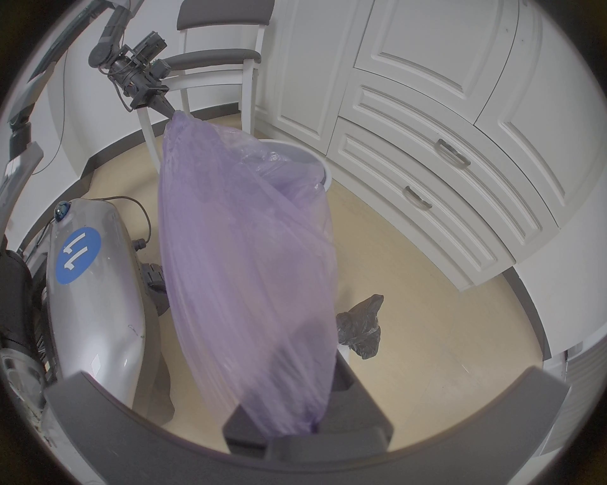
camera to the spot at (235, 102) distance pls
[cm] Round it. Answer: Estimated at 96 centimeters.
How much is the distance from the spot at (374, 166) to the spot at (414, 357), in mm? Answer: Around 620 millimeters, point to point.
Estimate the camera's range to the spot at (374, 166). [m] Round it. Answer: The camera is 0.53 meters from the spot at (374, 166).
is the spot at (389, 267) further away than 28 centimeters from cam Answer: yep
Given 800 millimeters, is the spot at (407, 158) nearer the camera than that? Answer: yep
